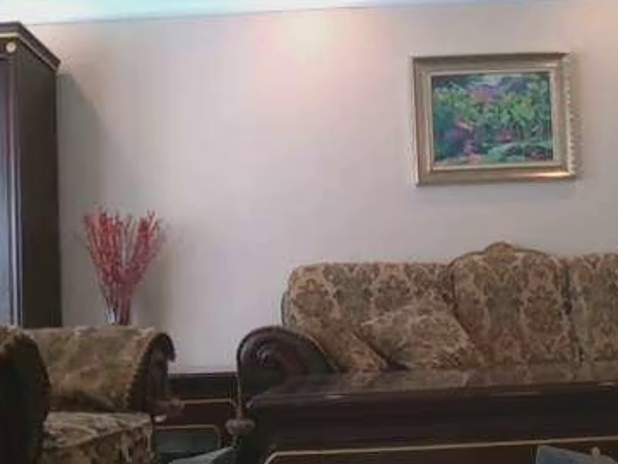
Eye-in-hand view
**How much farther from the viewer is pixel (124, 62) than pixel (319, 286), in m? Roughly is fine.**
Roughly 0.6m farther from the camera.

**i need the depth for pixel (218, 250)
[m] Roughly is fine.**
Roughly 3.4m.

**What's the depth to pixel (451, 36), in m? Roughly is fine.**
Approximately 3.5m.

